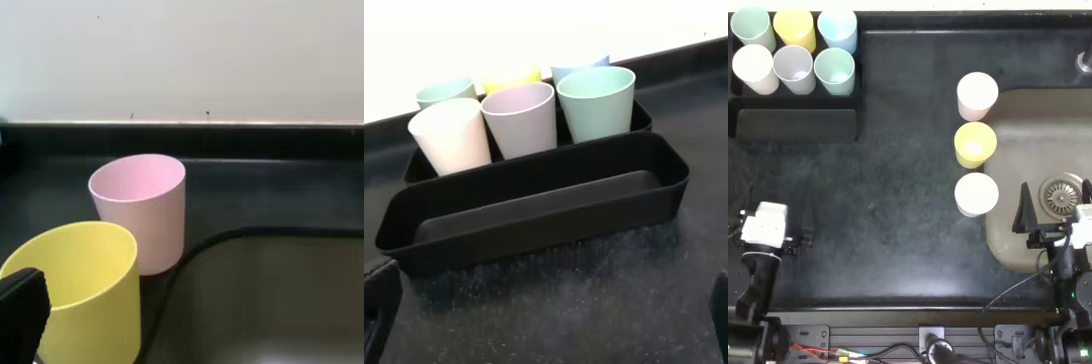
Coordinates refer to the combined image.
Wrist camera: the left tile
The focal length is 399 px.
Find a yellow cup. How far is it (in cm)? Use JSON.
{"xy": [78, 289], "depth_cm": 26.4}
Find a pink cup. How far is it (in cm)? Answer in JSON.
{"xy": [141, 210], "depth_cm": 29.6}
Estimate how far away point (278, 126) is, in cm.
49.0
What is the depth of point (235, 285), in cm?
38.3
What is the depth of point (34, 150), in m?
0.537
